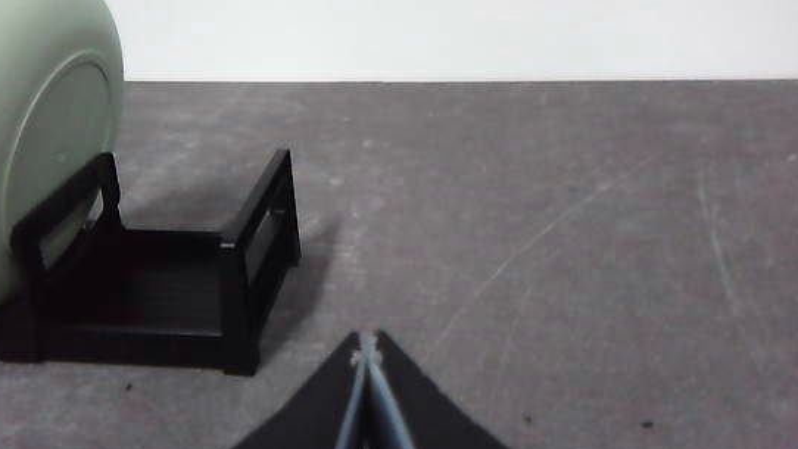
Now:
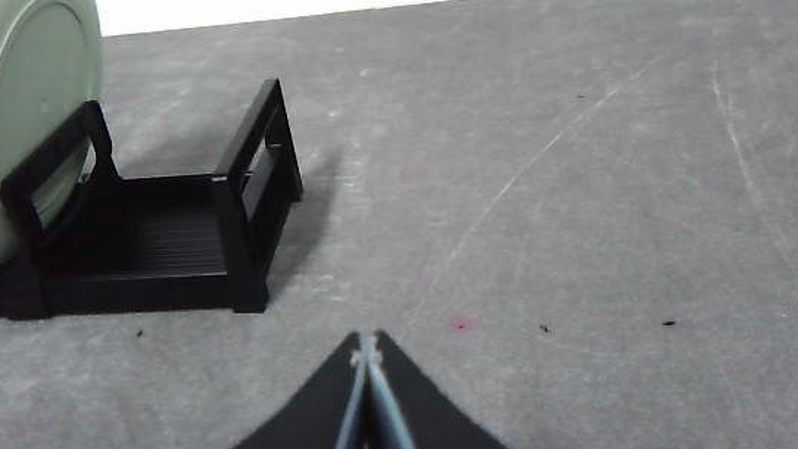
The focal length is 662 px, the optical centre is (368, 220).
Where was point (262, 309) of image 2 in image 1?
[252, 373]
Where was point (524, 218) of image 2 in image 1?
[513, 305]
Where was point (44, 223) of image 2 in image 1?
[47, 266]
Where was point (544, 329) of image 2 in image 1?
[527, 419]
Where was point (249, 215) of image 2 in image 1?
[250, 280]
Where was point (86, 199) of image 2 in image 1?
[89, 246]
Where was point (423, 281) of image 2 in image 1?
hidden
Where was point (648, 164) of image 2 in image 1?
[634, 263]
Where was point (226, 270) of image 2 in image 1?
[221, 331]
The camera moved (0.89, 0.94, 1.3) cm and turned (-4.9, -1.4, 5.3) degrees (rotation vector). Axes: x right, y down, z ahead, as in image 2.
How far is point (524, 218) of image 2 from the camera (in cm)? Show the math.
In image 1: (513, 305)
Lens distortion: small
With the camera's turn undone = (513, 305) rotated by (4.9, 1.4, -5.3) degrees = (534, 234)
Disparity in y = 234 - 218 = 16 px
Pixels from centre = 234 - 220 = 14 px
Depth = (focal length * move down - pixels from centre * move ahead) / disparity = (662 * 0.94 - 14 * 1.3) / 16 = (622.28 - 18.2) / 16 = 604.08 / 16 = 37.8 cm
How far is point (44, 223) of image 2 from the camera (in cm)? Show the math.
In image 1: (47, 266)
Lens distortion: small
With the camera's turn undone = (47, 266) rotated by (4.9, 1.4, -5.3) degrees = (71, 237)
Disparity in x = 71 - 44 = 27 px
Pixels from centre = 71 - 368 = -297 px
Depth = (focal length * move right - pixels from centre * move ahead) / disparity = (662 * 0.89 - (-297) * 1.3) / 27 = (589.18 - (-386.1)) / 27 = 975.28 / 27 = 36.1 cm
